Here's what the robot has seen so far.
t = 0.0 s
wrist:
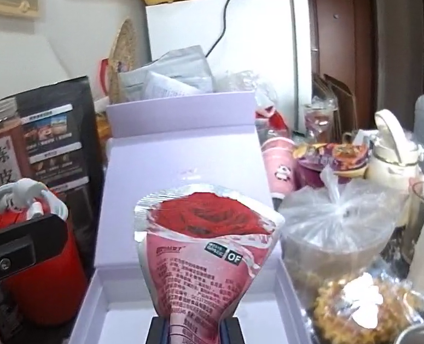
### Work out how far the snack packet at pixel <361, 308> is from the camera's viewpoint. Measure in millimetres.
296 millimeters

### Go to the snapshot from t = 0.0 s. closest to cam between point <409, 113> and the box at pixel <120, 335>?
the box at pixel <120, 335>

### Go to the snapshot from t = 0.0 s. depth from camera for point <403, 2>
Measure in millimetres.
2568 millimeters

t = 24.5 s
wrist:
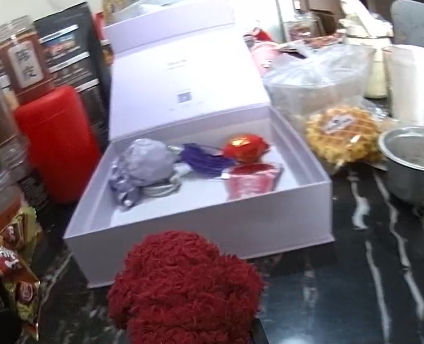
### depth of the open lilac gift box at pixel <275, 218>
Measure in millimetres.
259 millimeters

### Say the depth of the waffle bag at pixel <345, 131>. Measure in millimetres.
359 millimeters

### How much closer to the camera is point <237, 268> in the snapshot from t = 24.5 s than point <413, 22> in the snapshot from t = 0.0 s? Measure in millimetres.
2387 millimeters

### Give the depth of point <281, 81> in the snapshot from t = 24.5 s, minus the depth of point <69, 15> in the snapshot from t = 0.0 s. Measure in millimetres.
-310 millimeters

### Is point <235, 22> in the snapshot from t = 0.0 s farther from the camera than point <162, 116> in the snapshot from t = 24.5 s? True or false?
true

